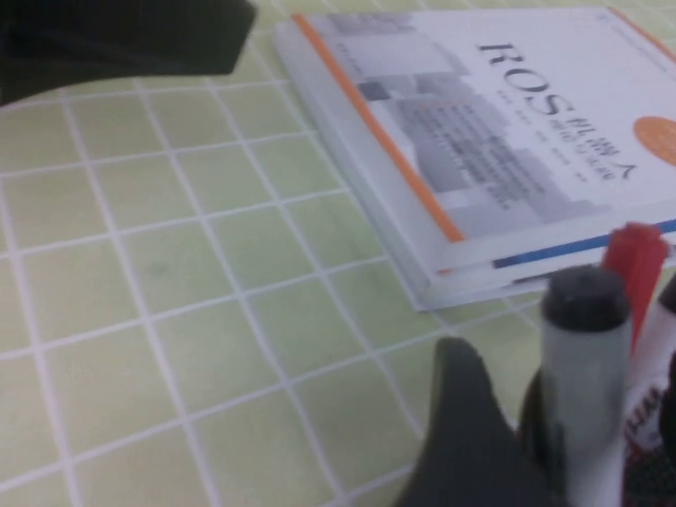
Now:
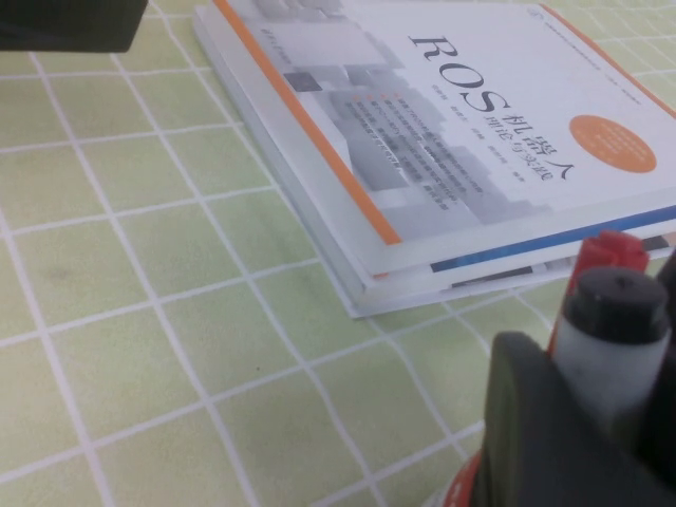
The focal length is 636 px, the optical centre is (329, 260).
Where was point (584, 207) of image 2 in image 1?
[647, 207]
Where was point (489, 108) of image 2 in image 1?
[553, 111]
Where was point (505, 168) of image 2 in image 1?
[568, 169]
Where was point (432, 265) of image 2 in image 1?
[494, 262]
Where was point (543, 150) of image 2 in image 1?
[606, 151]
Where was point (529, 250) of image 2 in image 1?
[589, 248]
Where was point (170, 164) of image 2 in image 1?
[252, 170]
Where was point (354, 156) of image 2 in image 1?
[421, 160]
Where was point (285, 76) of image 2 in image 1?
[358, 86]
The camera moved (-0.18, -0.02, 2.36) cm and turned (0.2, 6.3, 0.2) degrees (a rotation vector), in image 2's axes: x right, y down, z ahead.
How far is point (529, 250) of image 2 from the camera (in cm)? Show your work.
Match in image 1: (589, 248)
Lens distortion: small
With the camera's turn undone = (589, 248) rotated by (-0.2, -6.3, -0.2) degrees = (511, 250)
Shift in x = 511 - 529 = -18 px
Pixels from centre = 511 - 329 = 182 px
Depth = (focal length * move right - pixels from centre * move ahead) / shift = (636 * (-0.18) - 182 * 2.36) / (-18) = (-114.48 - 429.52) / (-18) = -544 / (-18) = 30.2 cm
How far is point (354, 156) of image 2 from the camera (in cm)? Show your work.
Match in image 1: (421, 160)
Lens distortion: small
With the camera's turn undone = (421, 160) rotated by (-0.2, -6.3, -0.2) degrees = (350, 163)
Shift in y = 163 - 156 = 7 px, too small to triangulate
Estimated depth ≈ 28.3 cm
